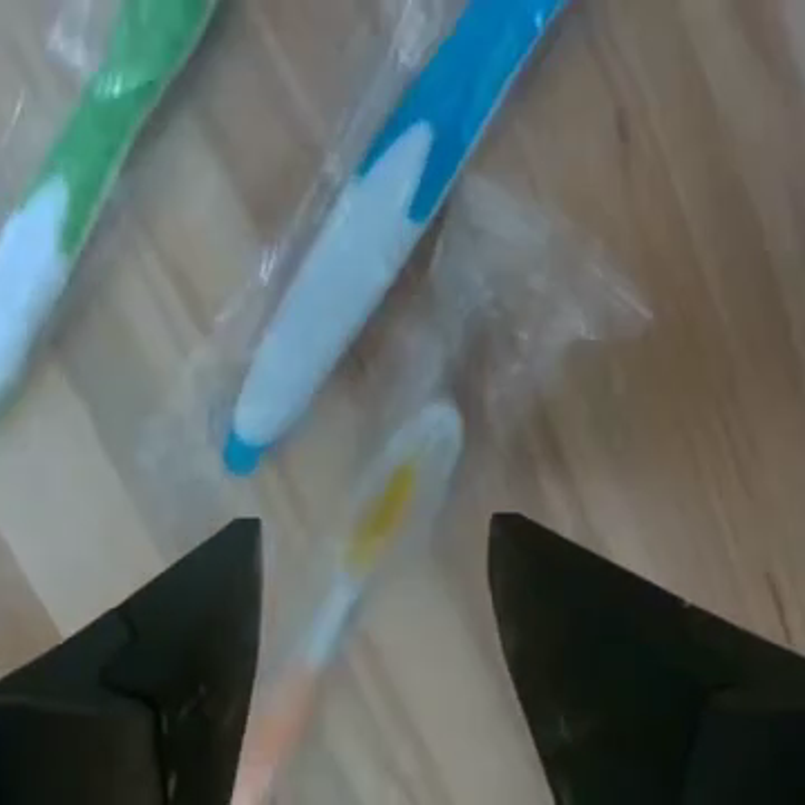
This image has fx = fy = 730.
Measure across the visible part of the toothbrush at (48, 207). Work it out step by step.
Physical span ≈ 1.2 cm
Edges: (25, 195), (90, 229)
Span in the image = √((90 - 25)² + (229 - 195)²) = 73 px
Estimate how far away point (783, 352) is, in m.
0.098
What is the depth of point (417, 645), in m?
0.139
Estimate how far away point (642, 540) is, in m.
0.115
